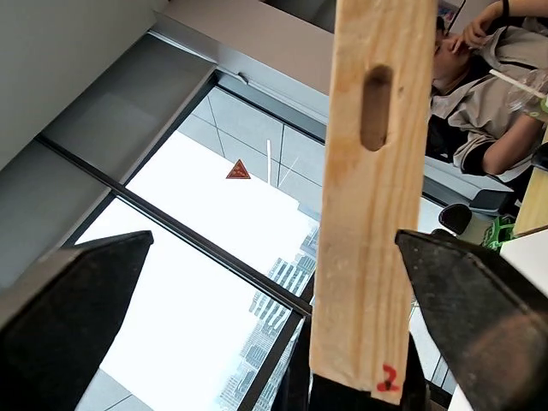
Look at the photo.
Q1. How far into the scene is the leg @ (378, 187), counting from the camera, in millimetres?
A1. 97mm.

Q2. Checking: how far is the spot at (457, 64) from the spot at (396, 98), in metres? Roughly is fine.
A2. 1.13m.

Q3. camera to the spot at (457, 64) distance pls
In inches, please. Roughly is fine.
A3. 36in.

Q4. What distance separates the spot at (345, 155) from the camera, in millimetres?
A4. 99mm.

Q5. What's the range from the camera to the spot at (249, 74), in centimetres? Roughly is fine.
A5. 177cm.

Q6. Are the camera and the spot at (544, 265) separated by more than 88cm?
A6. Nope.

